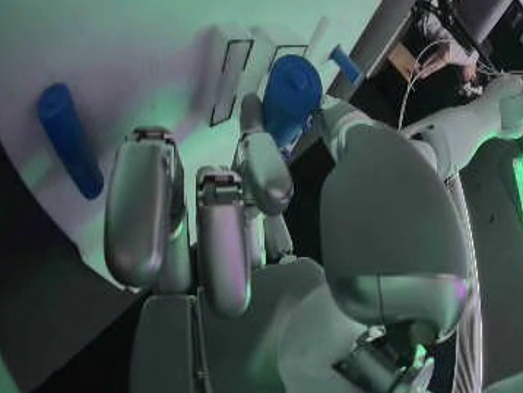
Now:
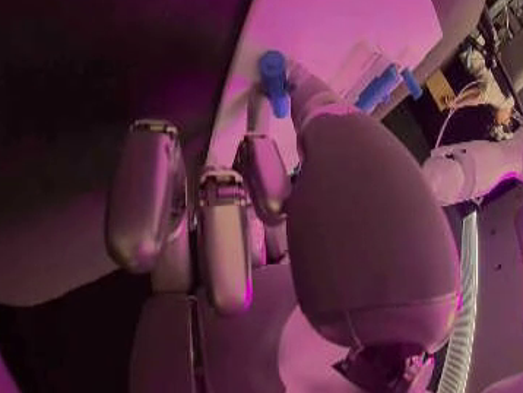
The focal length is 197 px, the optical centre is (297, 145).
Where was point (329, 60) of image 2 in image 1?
[162, 80]
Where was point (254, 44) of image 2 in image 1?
[18, 121]
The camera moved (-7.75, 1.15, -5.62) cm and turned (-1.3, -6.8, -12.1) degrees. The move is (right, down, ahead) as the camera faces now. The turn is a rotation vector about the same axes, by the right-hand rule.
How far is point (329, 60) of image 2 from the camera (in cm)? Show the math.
Match in image 1: (162, 80)
Lens distortion: too large to triangulate
Estimated depth ≈ 15.0 cm
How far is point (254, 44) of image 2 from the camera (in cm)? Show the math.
Match in image 1: (18, 121)
Lens distortion: too large to triangulate
Estimated depth ≈ 9.5 cm
